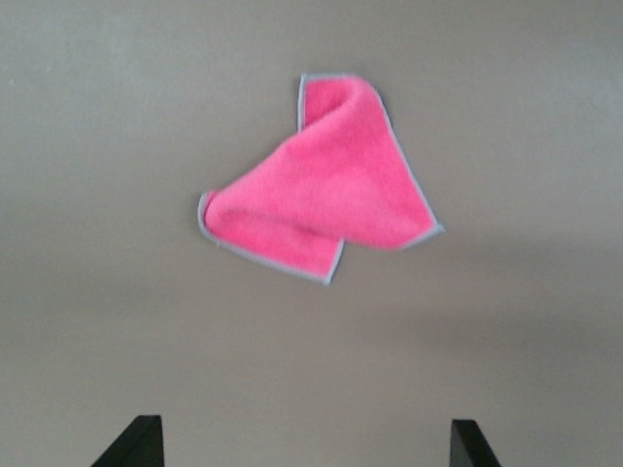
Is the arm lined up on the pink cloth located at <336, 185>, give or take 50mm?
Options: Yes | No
No
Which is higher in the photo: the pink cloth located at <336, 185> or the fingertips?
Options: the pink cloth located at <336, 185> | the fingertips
the pink cloth located at <336, 185>
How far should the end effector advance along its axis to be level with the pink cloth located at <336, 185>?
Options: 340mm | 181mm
340mm
